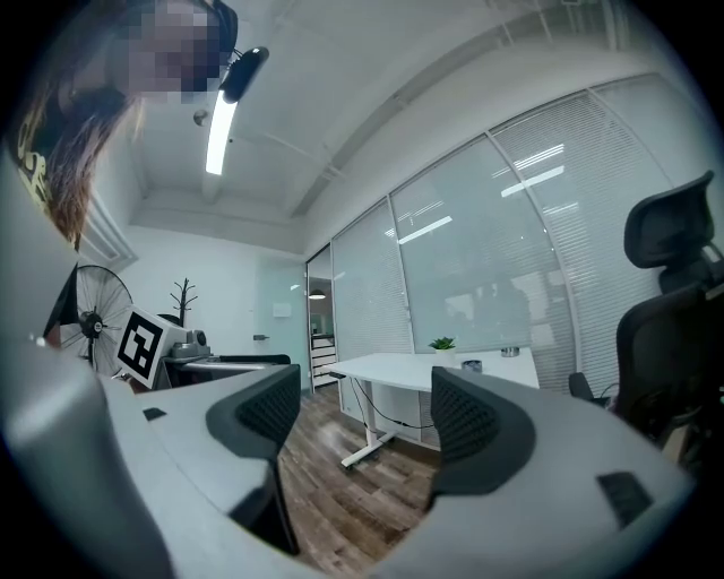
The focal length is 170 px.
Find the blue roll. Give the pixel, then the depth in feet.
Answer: I can't tell, because I don't see any blue roll.
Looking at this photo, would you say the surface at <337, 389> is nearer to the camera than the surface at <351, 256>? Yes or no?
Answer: No
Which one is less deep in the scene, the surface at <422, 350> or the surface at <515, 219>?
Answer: Weighing the surface at <422, 350> against the surface at <515, 219> for camera distance, the nearer is the surface at <515, 219>.
